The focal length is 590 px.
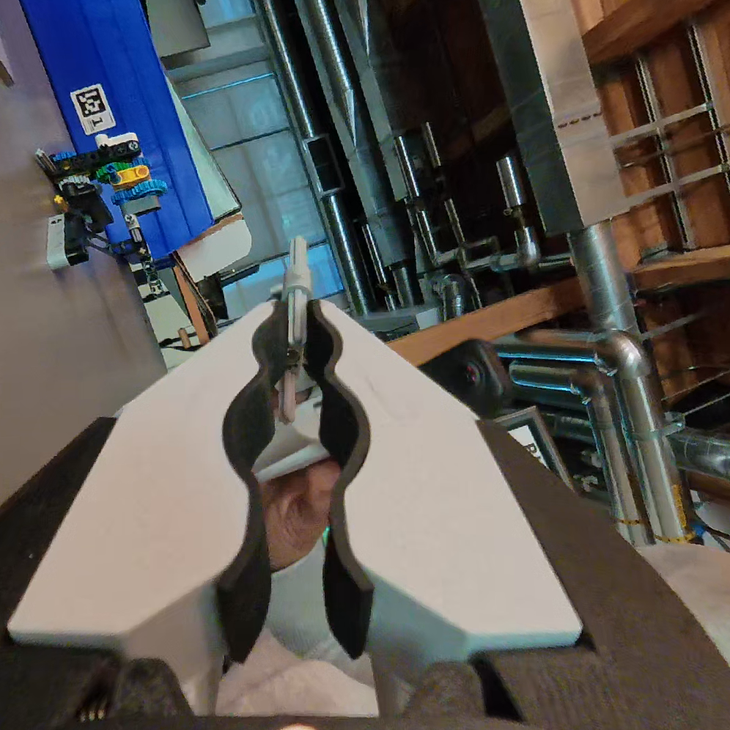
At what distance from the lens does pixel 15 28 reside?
407 millimetres

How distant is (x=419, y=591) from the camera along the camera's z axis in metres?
0.070

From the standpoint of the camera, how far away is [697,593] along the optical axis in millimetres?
314

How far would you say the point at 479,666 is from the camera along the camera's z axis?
64mm

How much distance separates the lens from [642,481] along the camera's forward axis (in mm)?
2894

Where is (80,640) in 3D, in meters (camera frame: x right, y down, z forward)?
(-0.031, 0.030, 0.061)

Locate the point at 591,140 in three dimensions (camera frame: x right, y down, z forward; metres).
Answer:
(1.043, -1.056, 2.894)

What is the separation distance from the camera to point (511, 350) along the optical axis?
3525 millimetres

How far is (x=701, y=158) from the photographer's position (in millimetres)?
3216

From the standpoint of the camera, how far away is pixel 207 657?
6.9 centimetres

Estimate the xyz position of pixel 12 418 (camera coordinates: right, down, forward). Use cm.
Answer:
(-8.8, 1.3, 13.8)

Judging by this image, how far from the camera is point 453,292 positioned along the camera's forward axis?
176.29 inches
